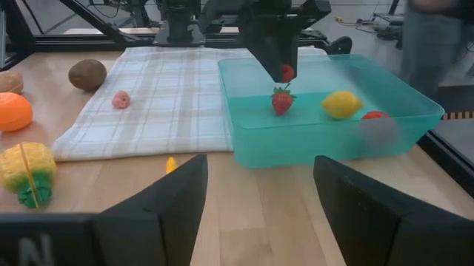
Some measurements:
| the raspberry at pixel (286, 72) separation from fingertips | 0.223 m |
